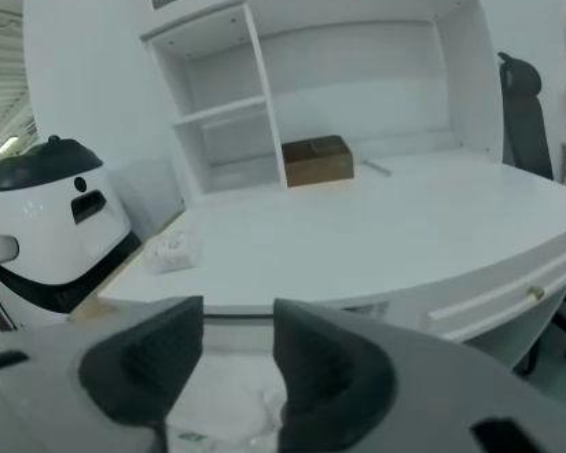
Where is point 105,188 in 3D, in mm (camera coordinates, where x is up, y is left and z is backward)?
(120, 626, -564)

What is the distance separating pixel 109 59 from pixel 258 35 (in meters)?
0.634

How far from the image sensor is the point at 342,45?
1.764ft

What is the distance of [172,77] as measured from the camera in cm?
44.1

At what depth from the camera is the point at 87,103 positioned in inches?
22.31

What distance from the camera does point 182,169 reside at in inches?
19.74

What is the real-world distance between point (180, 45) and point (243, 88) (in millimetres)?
243

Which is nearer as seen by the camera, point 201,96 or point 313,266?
point 313,266

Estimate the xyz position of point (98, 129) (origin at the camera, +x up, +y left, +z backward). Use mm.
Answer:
(413, 804, -628)

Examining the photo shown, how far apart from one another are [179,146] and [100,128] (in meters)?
0.570

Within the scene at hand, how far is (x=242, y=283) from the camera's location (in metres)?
0.251

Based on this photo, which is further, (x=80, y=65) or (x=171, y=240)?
(x=80, y=65)

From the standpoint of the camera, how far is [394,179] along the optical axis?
49.9 cm

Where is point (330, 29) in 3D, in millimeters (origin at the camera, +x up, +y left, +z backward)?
(634, -186, -510)

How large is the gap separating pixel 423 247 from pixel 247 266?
0.233 metres

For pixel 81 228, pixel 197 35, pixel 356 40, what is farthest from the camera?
pixel 356 40

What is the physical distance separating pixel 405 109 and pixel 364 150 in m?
0.219

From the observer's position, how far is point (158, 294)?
0.792 feet

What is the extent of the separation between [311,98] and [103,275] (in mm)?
897

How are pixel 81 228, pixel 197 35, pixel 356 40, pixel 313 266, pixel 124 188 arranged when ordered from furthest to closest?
pixel 124 188 → pixel 356 40 → pixel 81 228 → pixel 197 35 → pixel 313 266

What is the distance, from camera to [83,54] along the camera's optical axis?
45.4 centimetres

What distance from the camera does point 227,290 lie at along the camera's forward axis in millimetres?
242
